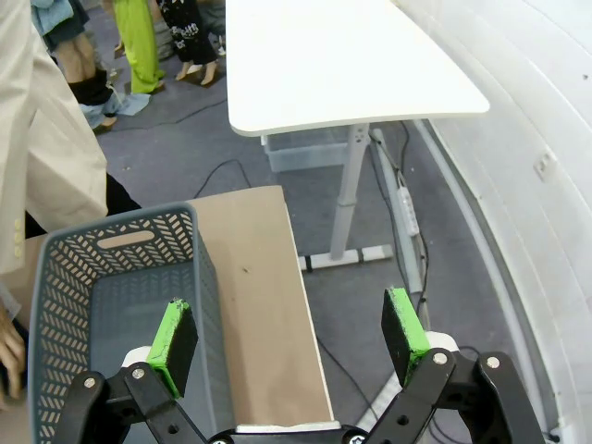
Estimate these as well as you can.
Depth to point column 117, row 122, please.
about 199.5 cm
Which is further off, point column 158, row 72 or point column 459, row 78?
point column 158, row 72
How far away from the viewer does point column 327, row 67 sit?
about 71.2 cm
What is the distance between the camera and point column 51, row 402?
about 27.6 cm
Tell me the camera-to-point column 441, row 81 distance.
about 67.9 cm
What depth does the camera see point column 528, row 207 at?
about 111.0 cm
